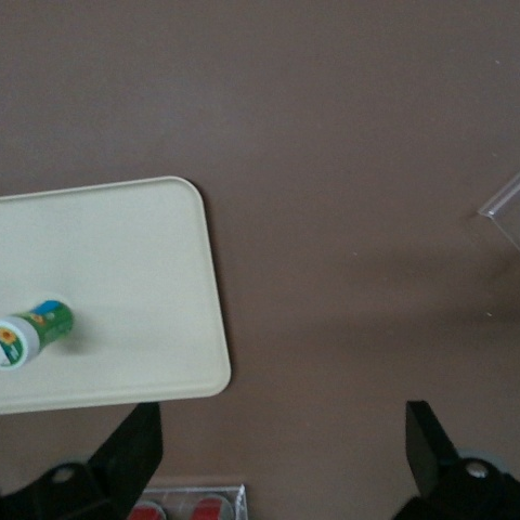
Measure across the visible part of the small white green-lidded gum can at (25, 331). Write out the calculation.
Real size ≈ 5.1 cm
Endpoints: (18, 313), (35, 357)
Size in the image = √((35 - 18)² + (357 - 313)²) = 47 px
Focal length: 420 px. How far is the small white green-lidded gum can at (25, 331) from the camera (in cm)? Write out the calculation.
Distance from the camera = focal length · real size / size in the image = 420 · 5.1 / 47 = 45.6 cm
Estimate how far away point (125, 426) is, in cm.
12.0
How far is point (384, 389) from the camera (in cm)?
51.3
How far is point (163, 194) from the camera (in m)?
0.473
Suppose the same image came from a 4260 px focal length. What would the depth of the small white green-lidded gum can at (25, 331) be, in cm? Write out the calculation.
Distance from the camera = focal length · real size / size in the image = 4260 · 5.1 / 47 = 462.3 cm
